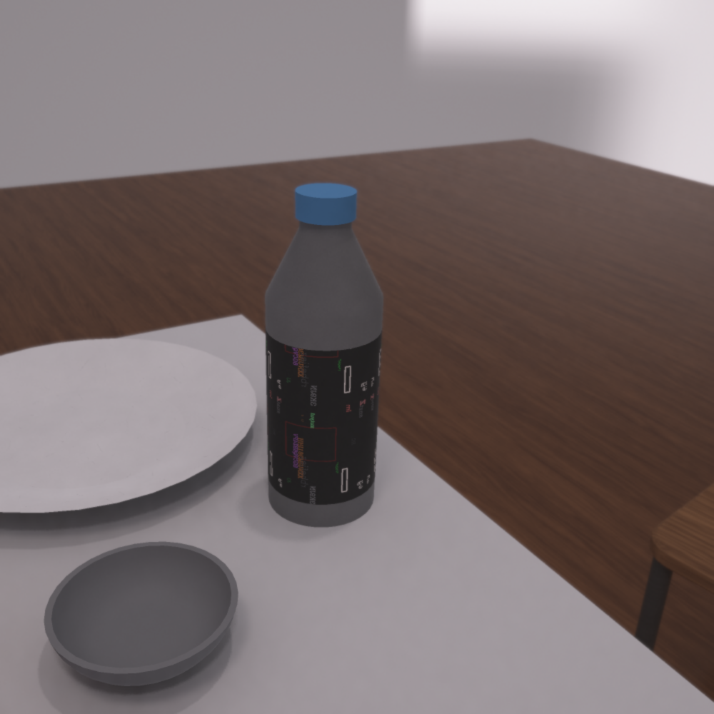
At its longest, the bottle at column 323, row 365 measures roughly 18.3 cm.
From the camera's viewpoint, the farther of the plate at column 113, row 420 and the bowl at column 141, row 612 is the plate.
Edge to edge, the bottle at column 323, row 365 spans 5.9 cm.
The real-world width of the bowl at column 141, row 612 is close to 7.9 cm.
